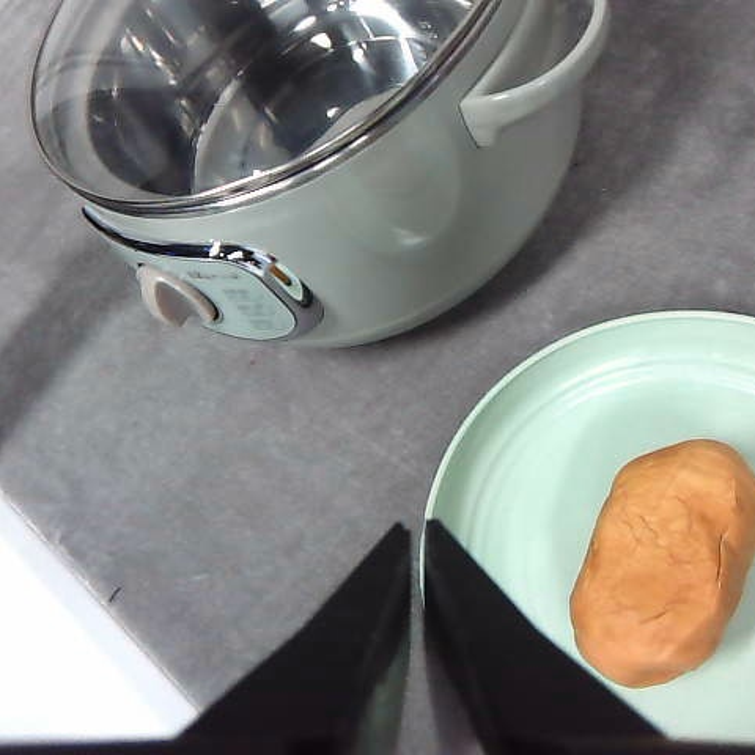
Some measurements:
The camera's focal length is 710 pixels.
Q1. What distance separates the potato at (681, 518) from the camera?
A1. About 0.24 m.

